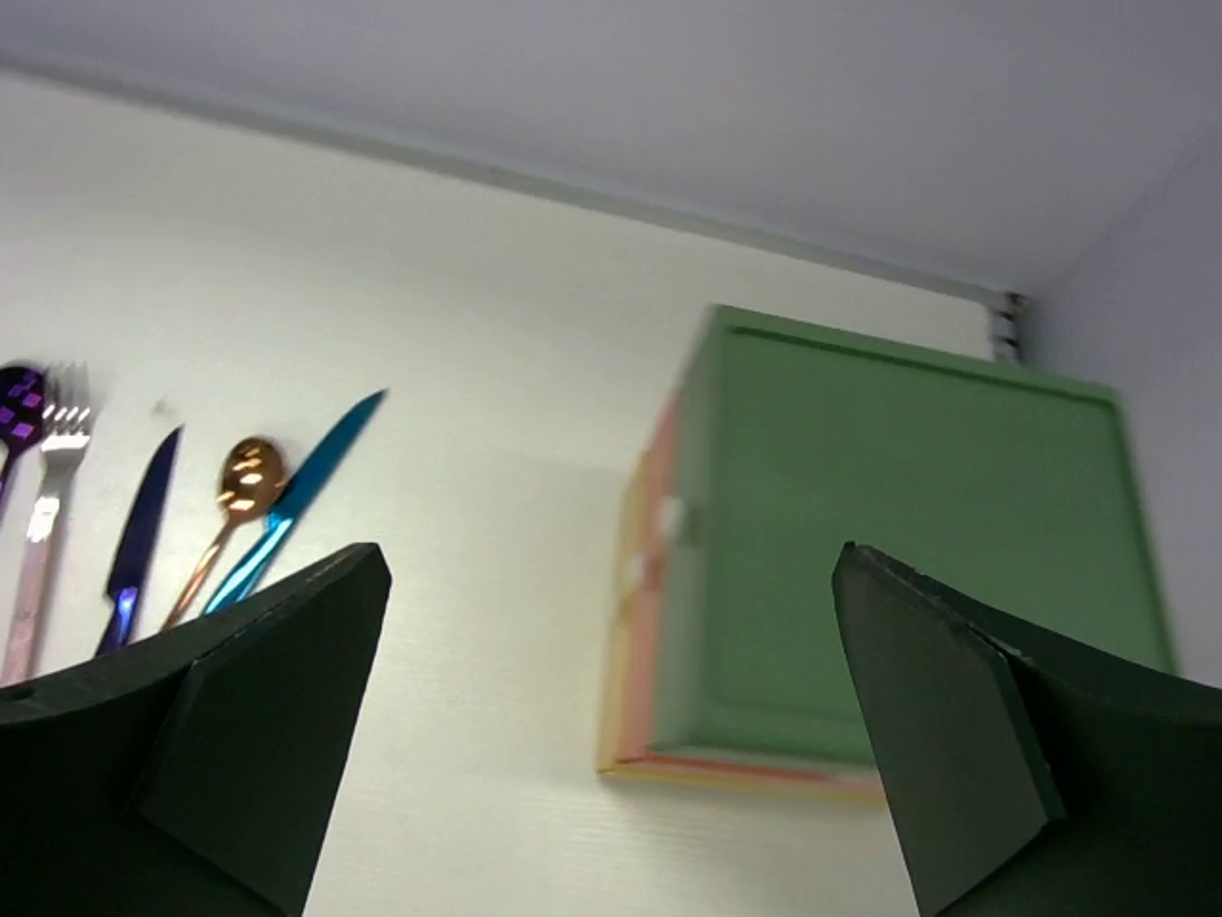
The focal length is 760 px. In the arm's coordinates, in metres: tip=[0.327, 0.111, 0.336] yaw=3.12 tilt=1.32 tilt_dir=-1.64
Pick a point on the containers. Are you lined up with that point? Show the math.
Containers: pixel (900, 533)
Going straight down, the gripper lands at: (511, 737)
Offset right in the picture ≈ 0.138 m
Offset up in the picture ≈ 0.057 m
Picture right, in the arm's axes = (cos(yaw), sin(yaw)) = (cos(3.12), sin(3.12)) = (-1.000, 0.022)
Picture up, in the arm's axes = (-sin(yaw), cos(yaw)) = (-0.022, -1.000)
Move = offset right * picture right + offset up * picture up = 0.138 * (-1.000, 0.022) + 0.057 * (-0.022, -1.000) = (-0.139, -0.054) m
New position = tip + move = (0.327, 0.111) + (-0.139, -0.054) = (0.188, 0.057) m
Length of the move = sqrt((-0.139)^2 + (-0.054)^2) = 0.149 m
Lined up (within 0.02 m)? 0.149 >= 0.02, so no
